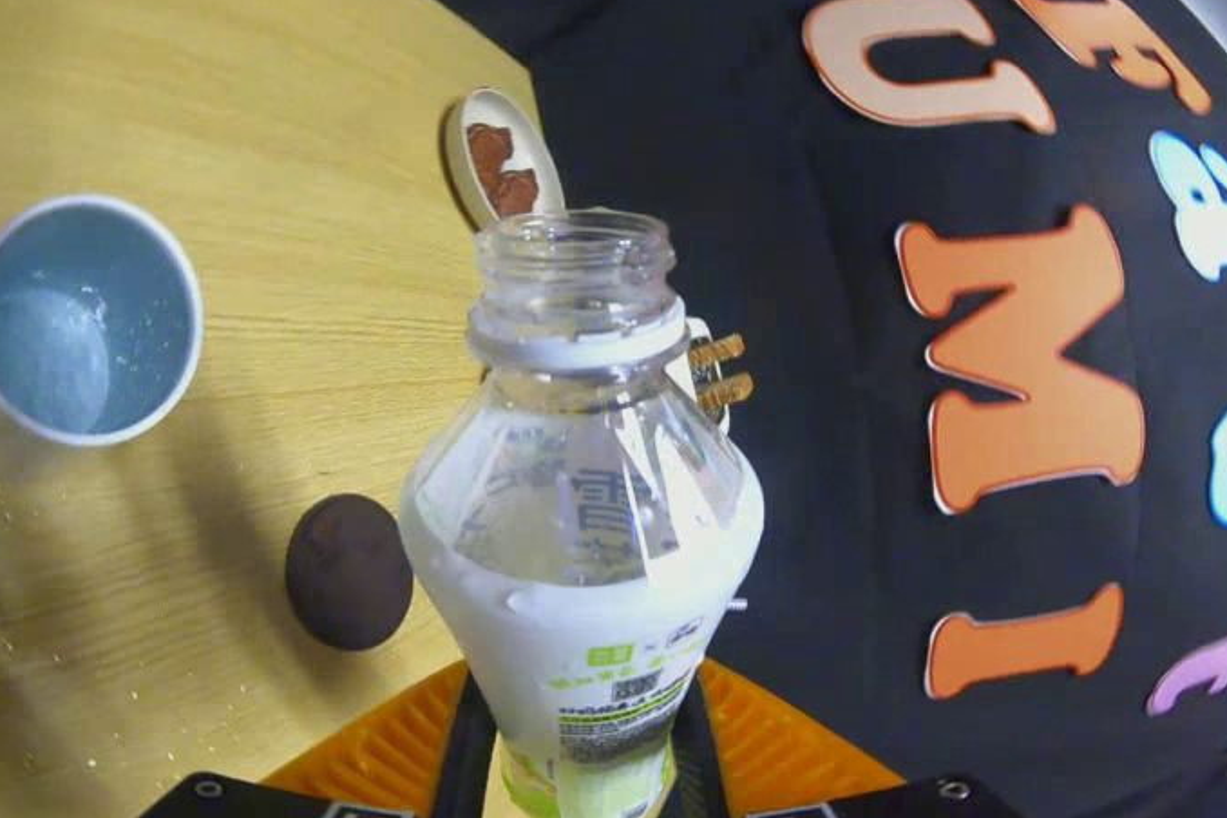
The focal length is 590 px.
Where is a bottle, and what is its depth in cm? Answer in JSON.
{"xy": [583, 507], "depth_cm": 7.9}
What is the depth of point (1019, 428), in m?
0.534
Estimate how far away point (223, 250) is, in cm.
27.9
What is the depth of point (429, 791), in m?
0.083
